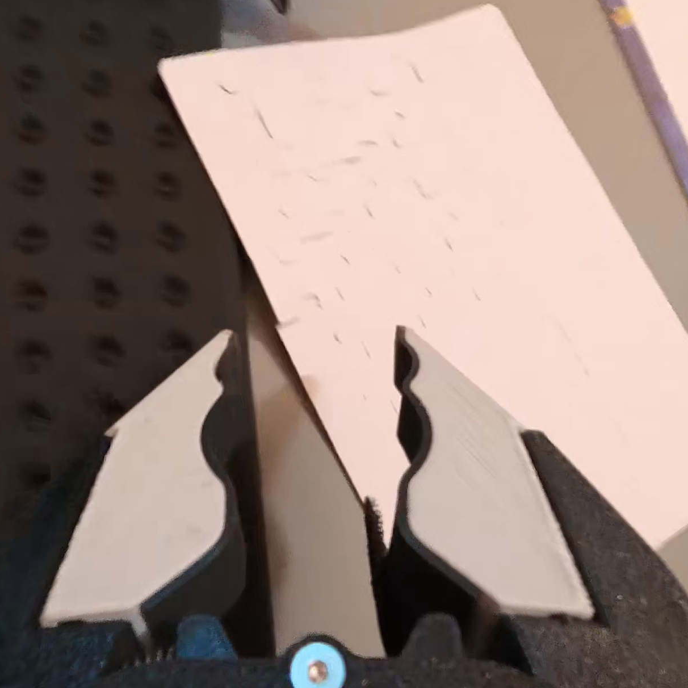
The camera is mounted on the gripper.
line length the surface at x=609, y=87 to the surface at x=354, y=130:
5.9 inches
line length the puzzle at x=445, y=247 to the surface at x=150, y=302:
5.3 inches
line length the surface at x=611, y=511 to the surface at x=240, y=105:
8.5 inches
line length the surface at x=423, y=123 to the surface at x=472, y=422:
7.4 inches
